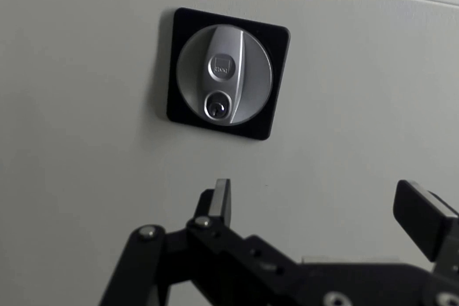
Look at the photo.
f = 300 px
The width of the lock handle at pixel x=222, y=66 is 0.032 m.
The depth of the grey cabinet door at pixel x=349, y=105 is 0.243 m.
The estimated length of the lock handle at pixel x=222, y=66 is 0.074 m.
In this image, the depth of the lock handle at pixel x=222, y=66 is roughly 0.228 m.
